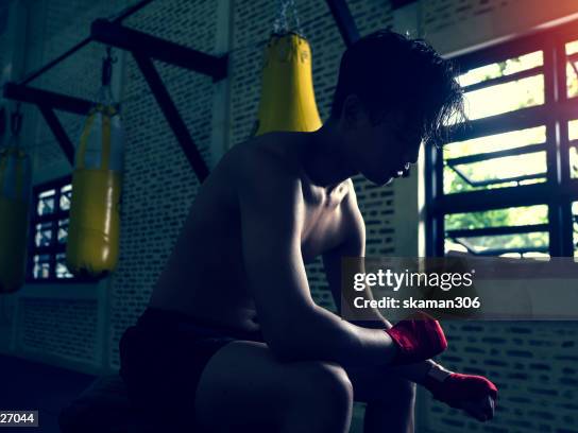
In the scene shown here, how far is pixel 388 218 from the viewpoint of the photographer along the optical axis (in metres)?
3.93

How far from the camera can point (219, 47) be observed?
5493 mm

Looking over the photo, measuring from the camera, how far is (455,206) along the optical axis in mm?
3670

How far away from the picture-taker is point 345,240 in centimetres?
179

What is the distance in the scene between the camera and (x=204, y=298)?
1.41 meters

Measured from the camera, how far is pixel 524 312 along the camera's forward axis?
128 inches

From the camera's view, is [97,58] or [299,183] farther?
[97,58]

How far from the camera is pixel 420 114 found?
1.41 m

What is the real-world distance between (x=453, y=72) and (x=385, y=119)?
0.81ft

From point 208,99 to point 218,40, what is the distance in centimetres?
58

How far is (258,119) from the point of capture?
3.23m

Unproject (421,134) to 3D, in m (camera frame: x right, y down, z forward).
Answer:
(0.33, -0.20, 1.42)

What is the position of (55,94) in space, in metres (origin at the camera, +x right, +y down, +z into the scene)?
(-2.54, -1.33, 6.21)

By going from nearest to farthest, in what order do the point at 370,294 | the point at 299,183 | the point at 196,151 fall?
1. the point at 299,183
2. the point at 370,294
3. the point at 196,151

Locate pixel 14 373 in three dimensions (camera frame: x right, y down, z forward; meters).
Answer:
(-2.94, 1.68, 6.10)

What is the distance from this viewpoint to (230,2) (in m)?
5.47

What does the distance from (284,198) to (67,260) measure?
3.73 meters

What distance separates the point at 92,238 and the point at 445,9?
314cm

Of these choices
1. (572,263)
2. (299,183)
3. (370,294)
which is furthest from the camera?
(572,263)

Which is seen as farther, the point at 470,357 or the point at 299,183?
the point at 470,357

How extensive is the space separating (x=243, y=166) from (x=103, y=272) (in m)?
3.63

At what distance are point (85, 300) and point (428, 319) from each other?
238 inches

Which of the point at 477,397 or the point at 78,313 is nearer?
the point at 477,397
